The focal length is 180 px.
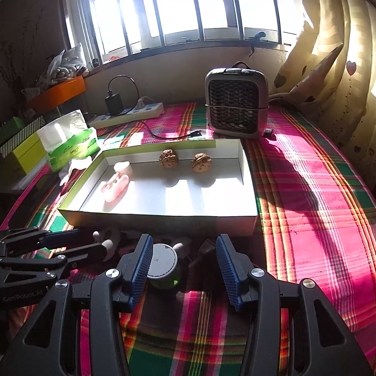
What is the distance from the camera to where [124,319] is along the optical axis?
0.124m

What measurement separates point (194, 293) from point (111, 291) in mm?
98

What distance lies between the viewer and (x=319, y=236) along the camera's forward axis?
0.515ft

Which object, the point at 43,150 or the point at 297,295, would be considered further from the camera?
the point at 43,150

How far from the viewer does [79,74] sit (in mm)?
521

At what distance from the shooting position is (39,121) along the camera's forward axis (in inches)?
17.37

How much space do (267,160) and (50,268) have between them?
1.017 ft

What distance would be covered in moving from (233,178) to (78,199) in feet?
0.756

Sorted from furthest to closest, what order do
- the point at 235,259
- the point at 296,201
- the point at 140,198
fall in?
1. the point at 140,198
2. the point at 296,201
3. the point at 235,259

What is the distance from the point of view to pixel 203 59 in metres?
0.497

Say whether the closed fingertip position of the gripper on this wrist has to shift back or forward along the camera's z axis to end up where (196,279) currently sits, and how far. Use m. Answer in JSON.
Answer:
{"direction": "forward", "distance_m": 0.023}

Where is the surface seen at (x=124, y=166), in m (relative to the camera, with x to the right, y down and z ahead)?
(-0.101, -0.034, 0.270)

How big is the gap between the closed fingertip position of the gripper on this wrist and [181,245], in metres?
0.028

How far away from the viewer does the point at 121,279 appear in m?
0.073

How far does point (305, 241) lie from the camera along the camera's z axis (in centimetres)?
15.7

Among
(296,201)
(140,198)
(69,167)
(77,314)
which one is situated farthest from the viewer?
(69,167)

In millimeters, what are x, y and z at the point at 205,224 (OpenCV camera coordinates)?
(16, 33, 163)

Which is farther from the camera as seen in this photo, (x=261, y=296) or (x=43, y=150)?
(x=43, y=150)

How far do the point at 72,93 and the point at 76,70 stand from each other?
107 mm

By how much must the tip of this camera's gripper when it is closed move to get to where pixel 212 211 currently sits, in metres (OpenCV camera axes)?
(0.031, -0.014, 0.077)

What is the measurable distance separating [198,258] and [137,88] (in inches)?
25.80

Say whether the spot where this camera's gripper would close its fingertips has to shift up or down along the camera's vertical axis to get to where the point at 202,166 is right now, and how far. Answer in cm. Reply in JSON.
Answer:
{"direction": "up", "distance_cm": 7.1}

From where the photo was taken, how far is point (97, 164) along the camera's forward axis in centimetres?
28.2

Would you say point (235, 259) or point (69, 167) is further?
point (69, 167)

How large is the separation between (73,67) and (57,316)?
0.763 metres

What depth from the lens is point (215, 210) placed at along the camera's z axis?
206 millimetres

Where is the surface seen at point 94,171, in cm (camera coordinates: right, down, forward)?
(-15.9, -2.8, 27.3)
